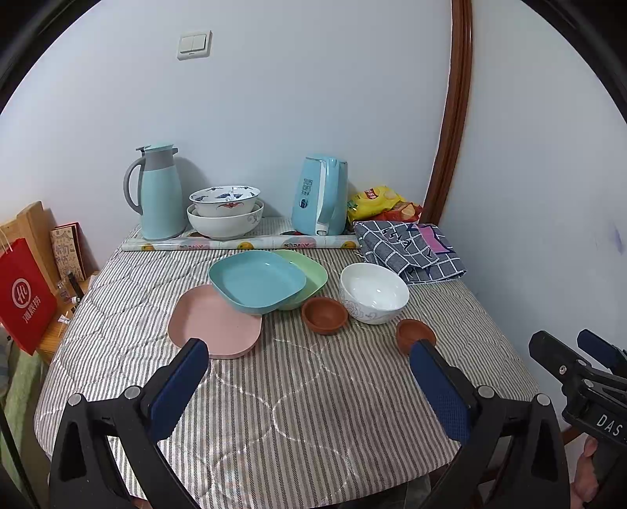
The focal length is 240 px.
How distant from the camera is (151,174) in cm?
44.5

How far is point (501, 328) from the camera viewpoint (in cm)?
50.9

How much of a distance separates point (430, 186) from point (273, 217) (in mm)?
563

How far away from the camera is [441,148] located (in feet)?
2.163

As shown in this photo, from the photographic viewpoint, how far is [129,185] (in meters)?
0.537

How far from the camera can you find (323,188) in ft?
1.773

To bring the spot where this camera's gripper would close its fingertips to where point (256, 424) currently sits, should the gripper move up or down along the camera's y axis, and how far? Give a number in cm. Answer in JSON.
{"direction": "down", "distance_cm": 14.7}

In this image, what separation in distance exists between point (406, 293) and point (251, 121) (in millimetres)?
572

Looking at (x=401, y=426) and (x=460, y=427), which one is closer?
(x=460, y=427)

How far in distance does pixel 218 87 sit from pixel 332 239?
1.710 feet

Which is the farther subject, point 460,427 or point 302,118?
point 302,118

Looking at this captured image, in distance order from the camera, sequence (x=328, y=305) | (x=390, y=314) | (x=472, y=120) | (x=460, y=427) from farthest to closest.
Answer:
1. (x=472, y=120)
2. (x=328, y=305)
3. (x=390, y=314)
4. (x=460, y=427)

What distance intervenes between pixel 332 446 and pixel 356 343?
0.171 meters

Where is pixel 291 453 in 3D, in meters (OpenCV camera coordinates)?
(-0.021, 0.206, 0.216)

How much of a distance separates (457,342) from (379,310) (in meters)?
0.190

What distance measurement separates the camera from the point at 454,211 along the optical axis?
69.7cm

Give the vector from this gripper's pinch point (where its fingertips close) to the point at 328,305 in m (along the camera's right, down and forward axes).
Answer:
(0.031, 0.020, 0.265)

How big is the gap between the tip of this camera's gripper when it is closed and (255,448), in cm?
19.6

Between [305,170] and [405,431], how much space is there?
22.64 inches

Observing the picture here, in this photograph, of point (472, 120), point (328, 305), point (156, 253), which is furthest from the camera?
point (472, 120)

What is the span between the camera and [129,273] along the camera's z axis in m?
0.423

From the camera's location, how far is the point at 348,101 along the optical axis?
559 millimetres

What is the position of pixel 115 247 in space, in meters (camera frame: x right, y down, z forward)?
(-0.679, -0.087, 0.635)

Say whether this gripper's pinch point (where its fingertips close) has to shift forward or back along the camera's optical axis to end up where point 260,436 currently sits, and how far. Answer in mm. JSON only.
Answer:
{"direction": "forward", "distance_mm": 98}

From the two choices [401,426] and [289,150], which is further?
[289,150]

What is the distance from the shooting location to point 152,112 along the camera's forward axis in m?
0.452

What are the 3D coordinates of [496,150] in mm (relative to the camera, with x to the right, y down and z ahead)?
(536, -350, 470)
